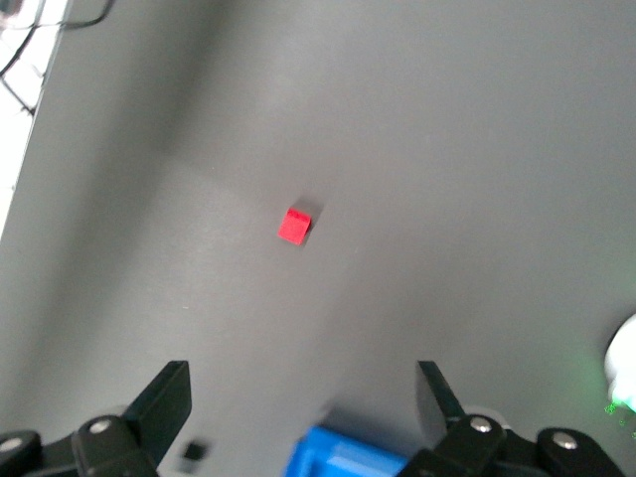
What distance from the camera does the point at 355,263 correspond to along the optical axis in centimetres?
59.7

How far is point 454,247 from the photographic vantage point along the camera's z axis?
22.97 inches

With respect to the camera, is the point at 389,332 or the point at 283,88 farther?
the point at 389,332

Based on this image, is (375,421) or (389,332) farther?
(375,421)

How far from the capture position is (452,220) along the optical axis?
0.572 meters

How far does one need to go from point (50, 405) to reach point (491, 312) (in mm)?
795

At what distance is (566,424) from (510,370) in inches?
6.10

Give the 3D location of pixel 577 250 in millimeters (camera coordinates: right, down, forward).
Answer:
(389, 16, 577)

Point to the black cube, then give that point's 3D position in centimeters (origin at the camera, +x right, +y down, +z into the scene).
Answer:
[190, 452], at (-24.4, 39.8, 71.4)

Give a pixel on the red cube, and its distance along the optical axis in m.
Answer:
(295, 225), 0.563 m

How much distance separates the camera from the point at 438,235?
1.900 ft

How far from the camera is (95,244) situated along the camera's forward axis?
1.991ft

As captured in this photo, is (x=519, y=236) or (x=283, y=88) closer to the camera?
(x=283, y=88)

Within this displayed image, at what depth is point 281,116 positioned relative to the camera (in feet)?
1.776

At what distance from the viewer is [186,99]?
21.25 inches

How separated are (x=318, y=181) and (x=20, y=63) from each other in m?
0.446

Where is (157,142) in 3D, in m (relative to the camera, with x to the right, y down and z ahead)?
(-0.238, -0.142, 0.558)

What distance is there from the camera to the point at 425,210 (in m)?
0.570

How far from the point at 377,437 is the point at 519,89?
0.609 metres
